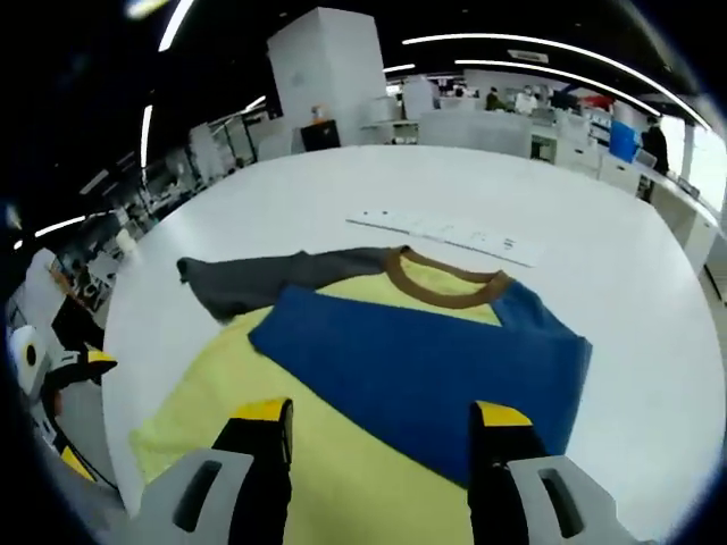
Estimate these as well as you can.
(1) is the surface at (407, 122) closer than 77cm to the camera
Solution: No
(2) is the surface at (225, 318) closer than 10cm to the camera
Solution: No
(3) is the surface at (552, 173) closer than 98cm to the camera
Solution: Yes
